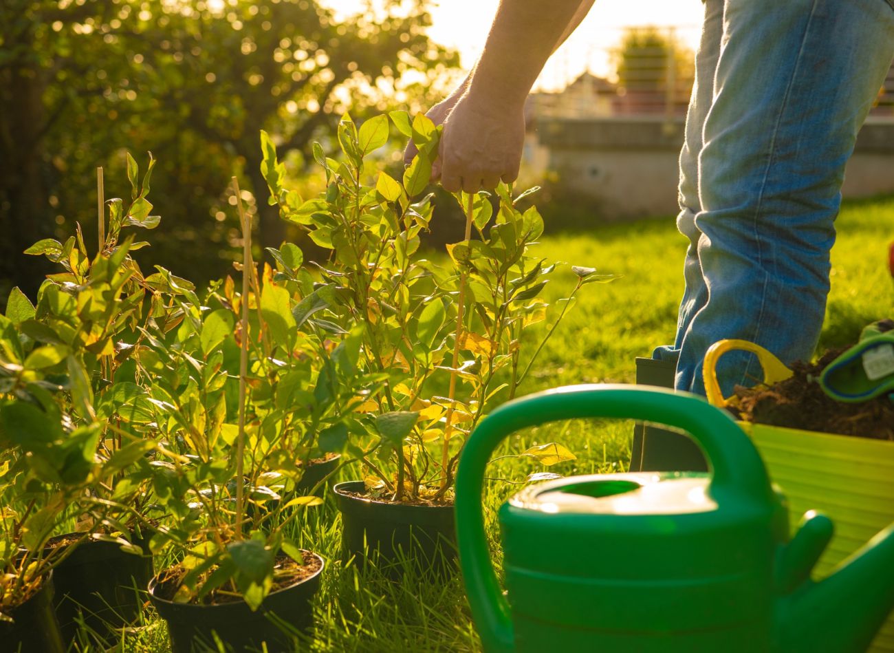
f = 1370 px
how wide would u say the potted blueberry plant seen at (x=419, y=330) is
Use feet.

1.3

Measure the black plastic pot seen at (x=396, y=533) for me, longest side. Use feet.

0.5

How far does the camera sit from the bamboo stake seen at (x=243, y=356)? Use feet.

4.9

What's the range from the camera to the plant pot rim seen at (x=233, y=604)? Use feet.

5.1

